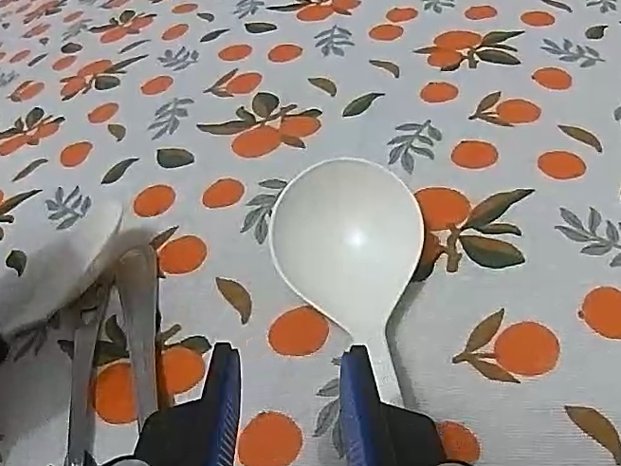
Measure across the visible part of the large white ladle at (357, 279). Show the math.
Physical span ≈ 4.6 cm
Edge pixels: (276, 269), (407, 285)
Span in pixels = √((407 − 276)² + (285 − 269)²) = 132 px
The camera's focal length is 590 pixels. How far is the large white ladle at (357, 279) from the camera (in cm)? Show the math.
Distance from the camera = focal length × physical span / span in pixels = 590 × 4.6 / 132 = 20.6 cm
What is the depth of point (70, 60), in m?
0.42
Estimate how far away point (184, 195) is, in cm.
27.1
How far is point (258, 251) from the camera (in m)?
0.23
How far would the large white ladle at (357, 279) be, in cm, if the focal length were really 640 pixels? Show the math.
Distance from the camera = focal length × physical span / span in pixels = 640 × 4.6 / 132 = 22.3 cm
